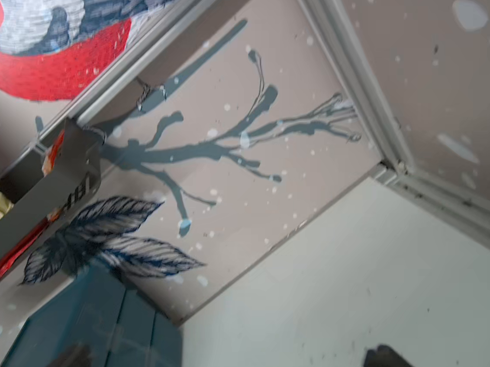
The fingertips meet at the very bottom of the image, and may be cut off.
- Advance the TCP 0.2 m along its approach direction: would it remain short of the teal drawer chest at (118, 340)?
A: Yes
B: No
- A: Yes
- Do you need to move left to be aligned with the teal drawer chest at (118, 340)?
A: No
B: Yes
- B: Yes
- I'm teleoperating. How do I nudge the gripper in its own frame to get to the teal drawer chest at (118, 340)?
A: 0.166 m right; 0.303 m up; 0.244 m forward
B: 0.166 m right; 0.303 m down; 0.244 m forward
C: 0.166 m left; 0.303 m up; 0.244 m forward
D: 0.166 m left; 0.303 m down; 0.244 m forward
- D: 0.166 m left; 0.303 m down; 0.244 m forward
